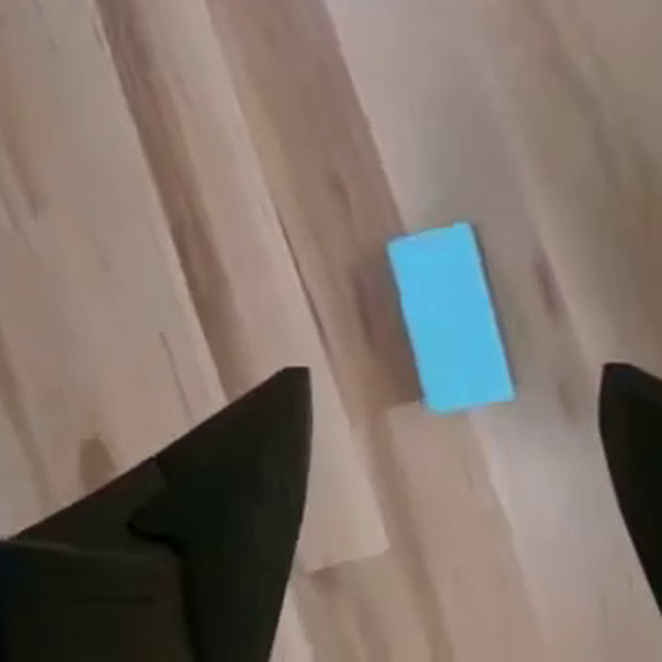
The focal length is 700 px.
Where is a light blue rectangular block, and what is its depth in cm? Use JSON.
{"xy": [448, 317], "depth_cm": 23.7}
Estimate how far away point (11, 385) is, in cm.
29.0
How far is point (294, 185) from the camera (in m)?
0.262
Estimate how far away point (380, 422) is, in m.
0.257
